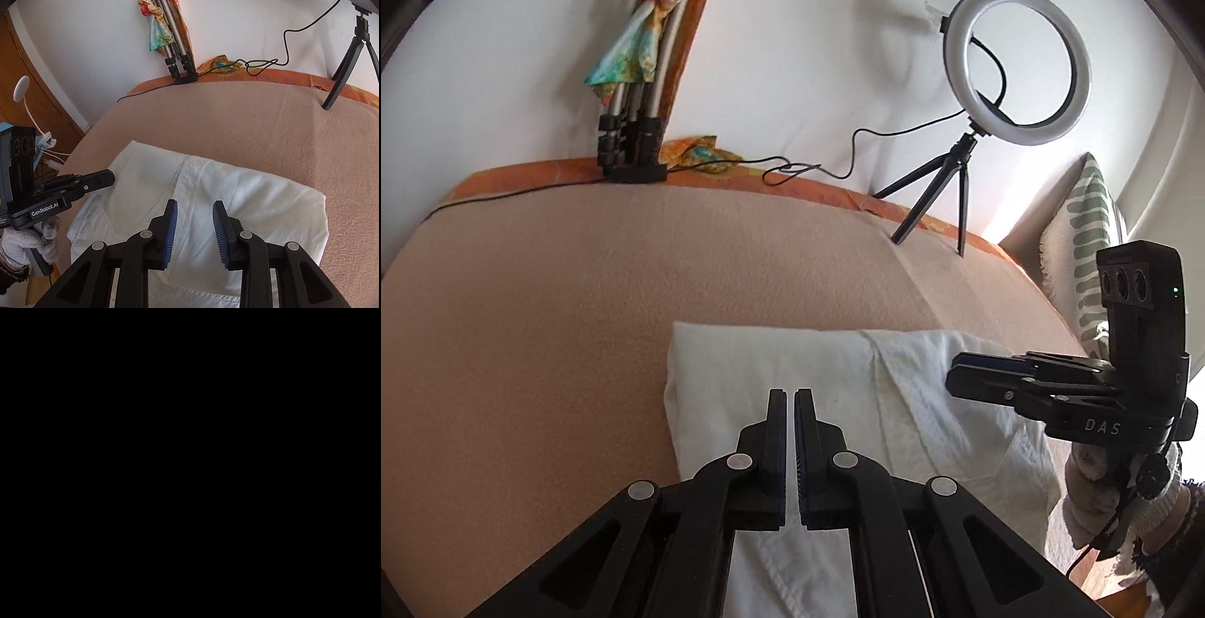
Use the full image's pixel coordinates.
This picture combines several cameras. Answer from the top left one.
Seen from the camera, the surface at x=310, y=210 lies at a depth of ten centimetres.
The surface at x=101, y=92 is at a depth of eighty-four centimetres.
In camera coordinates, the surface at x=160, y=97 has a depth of forty centimetres.
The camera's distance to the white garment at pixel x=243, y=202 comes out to thirteen centimetres.
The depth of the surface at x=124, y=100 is fifty-one centimetres.
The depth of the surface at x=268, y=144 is nineteen centimetres.
